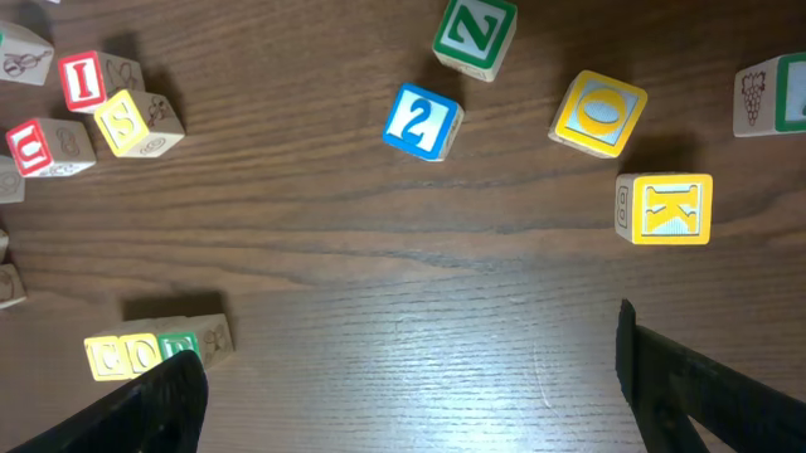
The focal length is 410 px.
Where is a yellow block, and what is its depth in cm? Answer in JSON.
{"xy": [119, 118], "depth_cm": 23.6}
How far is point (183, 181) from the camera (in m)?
0.268
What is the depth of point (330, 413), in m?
0.267
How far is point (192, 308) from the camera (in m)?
0.281
